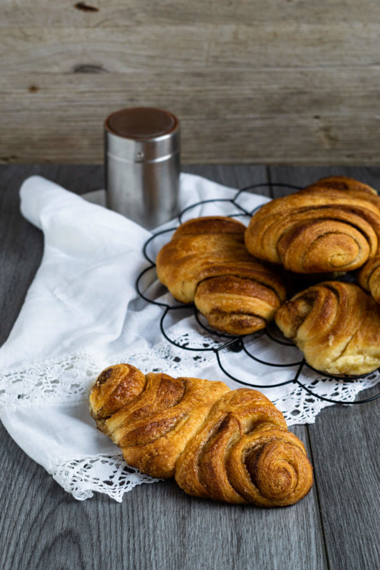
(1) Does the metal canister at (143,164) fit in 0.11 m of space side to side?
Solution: yes
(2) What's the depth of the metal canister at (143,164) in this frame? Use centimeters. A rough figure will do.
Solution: 75 cm
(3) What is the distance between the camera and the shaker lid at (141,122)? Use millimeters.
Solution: 761 mm
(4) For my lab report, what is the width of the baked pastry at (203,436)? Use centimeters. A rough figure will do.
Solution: 7 cm
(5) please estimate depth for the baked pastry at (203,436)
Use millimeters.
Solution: 558 mm
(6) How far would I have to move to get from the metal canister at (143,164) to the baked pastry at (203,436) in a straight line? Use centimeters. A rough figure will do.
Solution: 27 cm
